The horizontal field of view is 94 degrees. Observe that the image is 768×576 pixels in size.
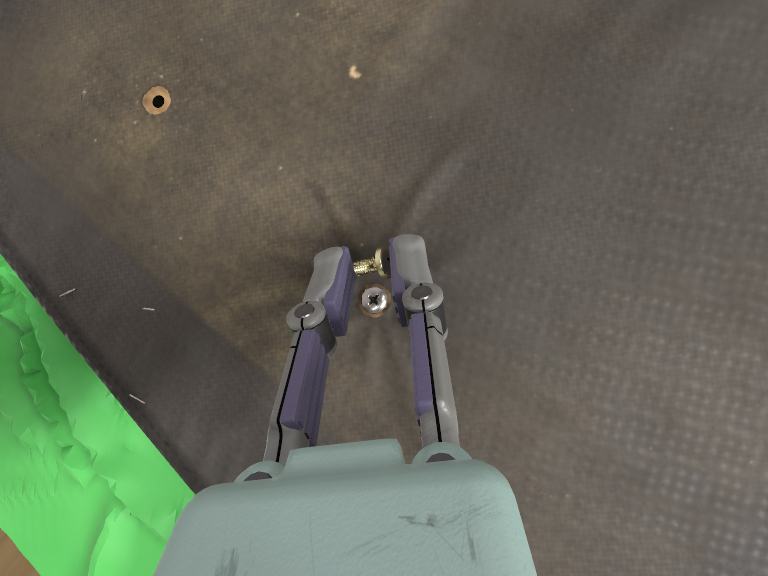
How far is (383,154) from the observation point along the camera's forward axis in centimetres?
17.0

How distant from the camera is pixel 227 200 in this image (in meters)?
0.179

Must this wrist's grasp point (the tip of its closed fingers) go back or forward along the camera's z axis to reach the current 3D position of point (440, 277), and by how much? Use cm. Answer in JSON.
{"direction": "forward", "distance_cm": 3.5}

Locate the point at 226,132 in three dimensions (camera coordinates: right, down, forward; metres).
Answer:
(-0.079, -0.078, 0.180)

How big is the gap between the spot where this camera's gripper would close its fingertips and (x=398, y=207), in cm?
5.3

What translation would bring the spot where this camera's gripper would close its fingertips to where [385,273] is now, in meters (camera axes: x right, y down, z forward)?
(0.005, -0.003, 0.007)

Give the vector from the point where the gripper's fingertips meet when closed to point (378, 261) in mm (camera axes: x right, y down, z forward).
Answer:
(3, -8, 5)

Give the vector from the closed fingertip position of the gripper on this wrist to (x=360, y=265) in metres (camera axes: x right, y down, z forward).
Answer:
(-0.005, -0.007, 0.012)

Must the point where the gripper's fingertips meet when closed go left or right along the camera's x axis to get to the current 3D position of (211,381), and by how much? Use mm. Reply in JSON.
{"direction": "left", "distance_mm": 80}

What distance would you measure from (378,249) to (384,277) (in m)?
0.011

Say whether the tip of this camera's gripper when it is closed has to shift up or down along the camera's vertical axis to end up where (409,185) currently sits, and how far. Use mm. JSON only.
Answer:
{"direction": "up", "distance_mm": 46}

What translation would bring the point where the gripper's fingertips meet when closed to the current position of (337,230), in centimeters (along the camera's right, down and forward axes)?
(-1.7, -2.5, 4.1)

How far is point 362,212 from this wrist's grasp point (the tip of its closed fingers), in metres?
0.053

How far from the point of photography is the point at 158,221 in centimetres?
18.3

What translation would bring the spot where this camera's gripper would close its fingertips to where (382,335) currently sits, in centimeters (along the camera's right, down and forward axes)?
(0.4, 2.4, 3.8)

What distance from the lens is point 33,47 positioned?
195mm

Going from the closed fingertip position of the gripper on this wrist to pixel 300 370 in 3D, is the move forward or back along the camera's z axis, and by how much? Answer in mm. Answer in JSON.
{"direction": "back", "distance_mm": 40}

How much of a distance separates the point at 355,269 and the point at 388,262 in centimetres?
1.4

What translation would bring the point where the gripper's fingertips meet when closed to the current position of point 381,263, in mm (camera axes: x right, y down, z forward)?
(4, -7, 5)
